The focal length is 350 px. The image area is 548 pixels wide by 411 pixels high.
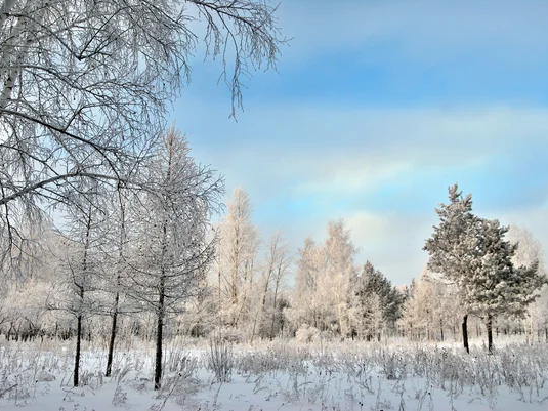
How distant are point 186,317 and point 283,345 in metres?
11.3

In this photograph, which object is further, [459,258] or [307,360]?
[459,258]

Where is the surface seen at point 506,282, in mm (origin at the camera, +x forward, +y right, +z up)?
(18519, 12287, -4067)

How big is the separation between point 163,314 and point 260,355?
15.6 feet

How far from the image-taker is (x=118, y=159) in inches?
126

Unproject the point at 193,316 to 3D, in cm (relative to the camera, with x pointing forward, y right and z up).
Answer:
(2191, -511, -698)

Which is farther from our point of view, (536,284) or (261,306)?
(261,306)

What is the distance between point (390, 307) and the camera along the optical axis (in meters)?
43.0

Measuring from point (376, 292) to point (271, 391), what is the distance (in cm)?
3372

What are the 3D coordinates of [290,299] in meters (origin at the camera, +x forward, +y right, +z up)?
(32.67, 1.52, -8.84)

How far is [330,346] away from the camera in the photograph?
15730 mm

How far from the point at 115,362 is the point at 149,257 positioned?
4638 millimetres

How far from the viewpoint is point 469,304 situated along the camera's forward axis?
19.0 meters

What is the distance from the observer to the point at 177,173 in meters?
7.48

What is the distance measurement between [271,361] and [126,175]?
8785 millimetres

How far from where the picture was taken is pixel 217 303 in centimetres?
2266

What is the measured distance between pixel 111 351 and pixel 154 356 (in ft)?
16.3

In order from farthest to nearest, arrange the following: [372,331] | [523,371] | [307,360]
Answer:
[372,331] > [307,360] > [523,371]

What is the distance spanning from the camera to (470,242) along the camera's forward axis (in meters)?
19.2

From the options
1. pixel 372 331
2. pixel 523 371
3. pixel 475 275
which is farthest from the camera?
pixel 372 331

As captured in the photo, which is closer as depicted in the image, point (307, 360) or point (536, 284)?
point (307, 360)

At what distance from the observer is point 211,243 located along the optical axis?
7.72 meters

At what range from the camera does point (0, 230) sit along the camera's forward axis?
373 centimetres
